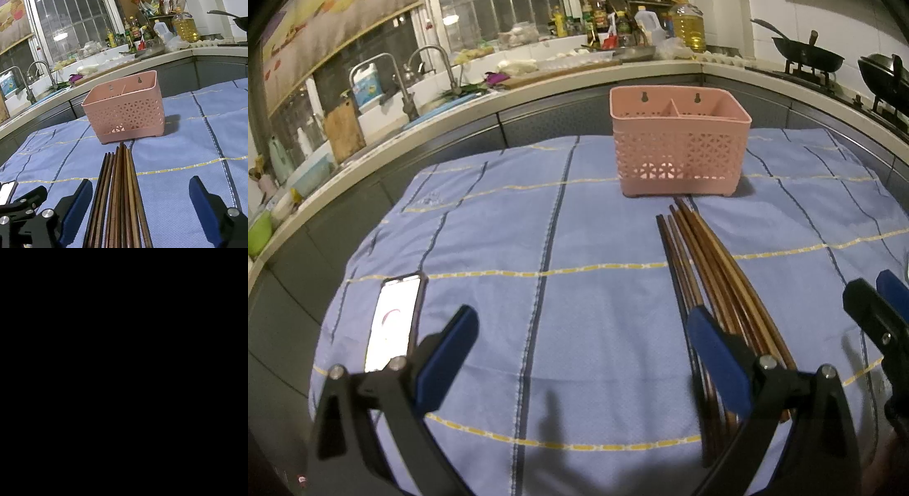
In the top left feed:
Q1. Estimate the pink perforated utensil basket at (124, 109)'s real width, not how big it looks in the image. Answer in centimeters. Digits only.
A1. 16.2

